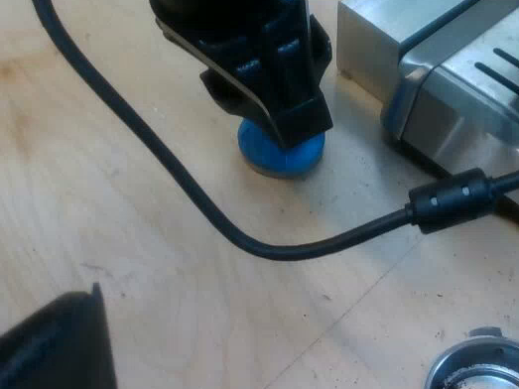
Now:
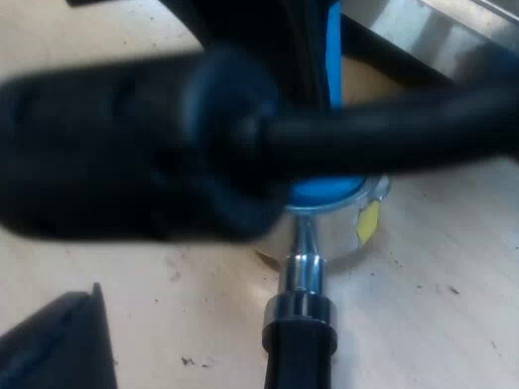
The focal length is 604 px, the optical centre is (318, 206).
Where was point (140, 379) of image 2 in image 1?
out of view
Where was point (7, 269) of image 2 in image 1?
out of view
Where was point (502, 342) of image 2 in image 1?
out of view
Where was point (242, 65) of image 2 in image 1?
moved
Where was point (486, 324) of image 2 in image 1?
out of view
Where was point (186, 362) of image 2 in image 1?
out of view
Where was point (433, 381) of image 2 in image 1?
out of view
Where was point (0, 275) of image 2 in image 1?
out of view
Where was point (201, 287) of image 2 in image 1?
out of view
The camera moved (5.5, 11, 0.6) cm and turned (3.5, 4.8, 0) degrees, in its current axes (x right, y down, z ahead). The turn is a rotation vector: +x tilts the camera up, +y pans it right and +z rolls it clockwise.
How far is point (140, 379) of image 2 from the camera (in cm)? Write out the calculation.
Same point in image 1: out of view, so can't triangulate
Estimated depth ≈ 21.2 cm
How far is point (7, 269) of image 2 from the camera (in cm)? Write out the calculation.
Same point in image 1: out of view, so can't triangulate
Estimated depth ≈ 23.6 cm
